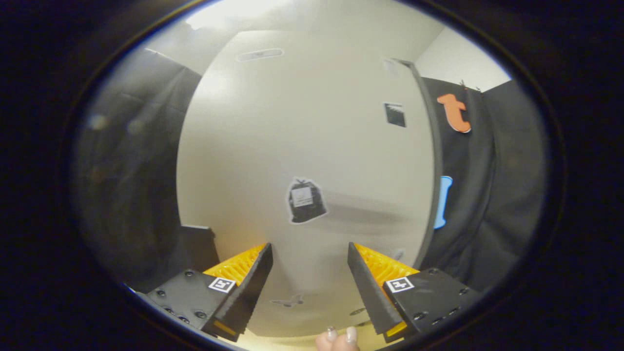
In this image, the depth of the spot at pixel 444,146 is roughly forty-nine centimetres.
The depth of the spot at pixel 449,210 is fifty-three centimetres.
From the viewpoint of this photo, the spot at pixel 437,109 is forty-eight centimetres away.
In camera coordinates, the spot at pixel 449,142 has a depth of forty-eight centimetres.
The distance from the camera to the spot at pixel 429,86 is forty-six centimetres.
